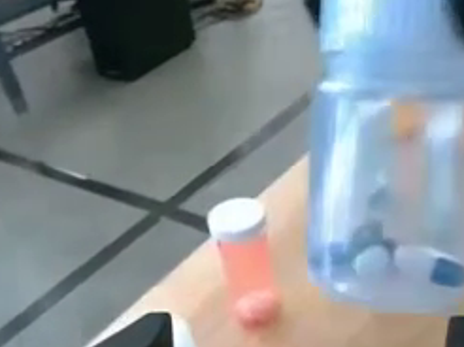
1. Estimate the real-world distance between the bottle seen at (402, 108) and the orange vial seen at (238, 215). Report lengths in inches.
6.7 inches
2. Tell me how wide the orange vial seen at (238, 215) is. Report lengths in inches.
0.9 inches
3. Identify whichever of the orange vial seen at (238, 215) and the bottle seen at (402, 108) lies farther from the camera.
The orange vial
